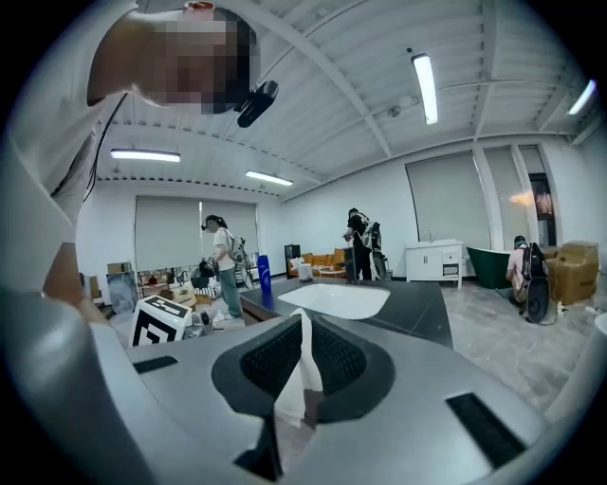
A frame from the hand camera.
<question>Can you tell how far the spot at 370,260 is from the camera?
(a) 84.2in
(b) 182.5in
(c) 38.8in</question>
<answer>(a)</answer>
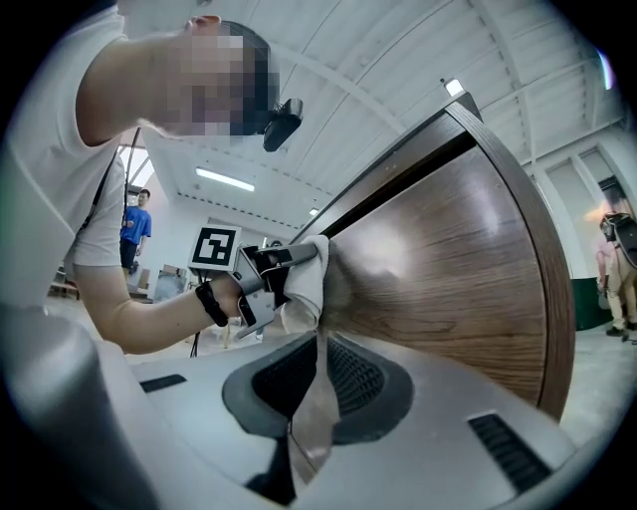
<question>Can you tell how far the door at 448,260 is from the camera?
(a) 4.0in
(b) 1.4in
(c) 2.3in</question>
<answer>(a)</answer>
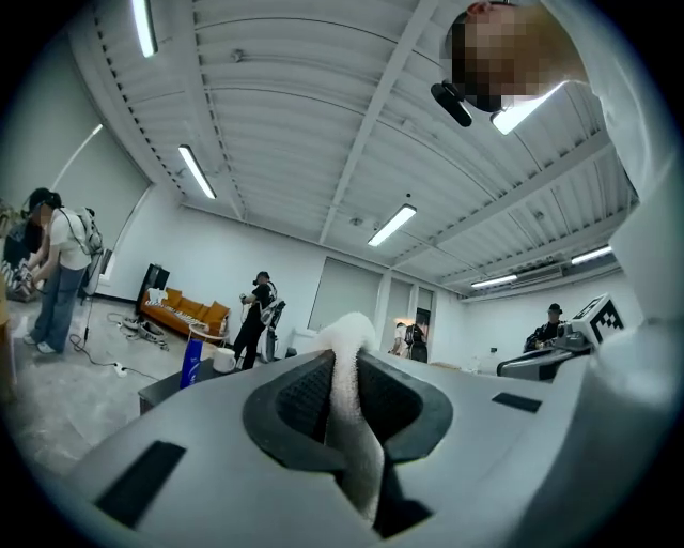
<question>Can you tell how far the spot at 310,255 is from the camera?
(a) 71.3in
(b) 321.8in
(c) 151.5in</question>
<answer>(c)</answer>
